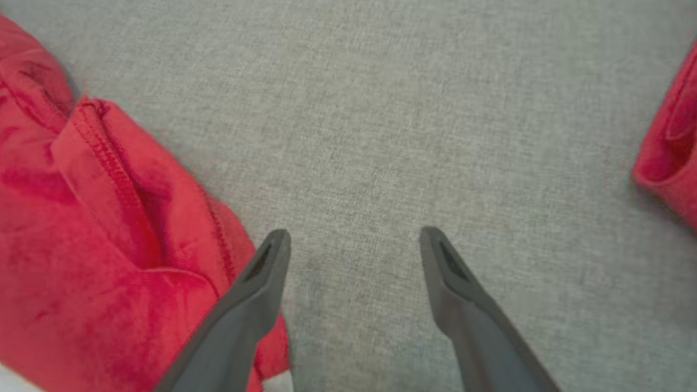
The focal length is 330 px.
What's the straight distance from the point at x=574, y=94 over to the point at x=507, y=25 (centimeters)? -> 4.4 centimeters
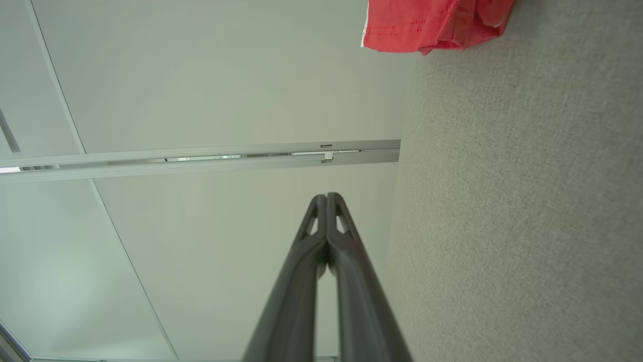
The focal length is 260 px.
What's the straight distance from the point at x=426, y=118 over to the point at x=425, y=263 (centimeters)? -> 15.8 centimeters
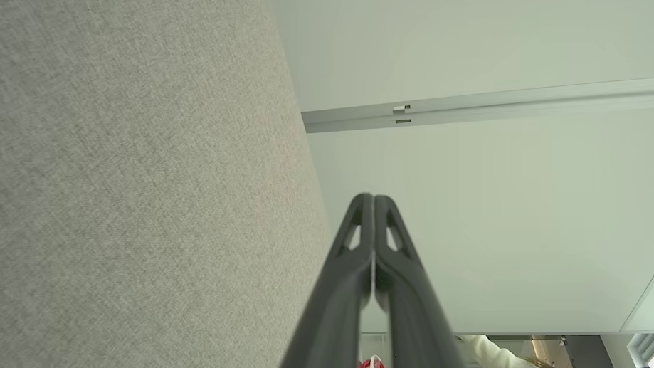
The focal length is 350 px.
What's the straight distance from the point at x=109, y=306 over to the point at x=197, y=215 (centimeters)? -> 6.4 centimeters
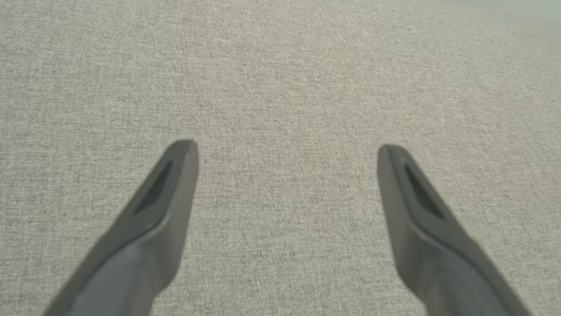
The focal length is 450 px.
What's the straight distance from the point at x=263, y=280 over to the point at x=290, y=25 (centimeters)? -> 19.1 centimeters
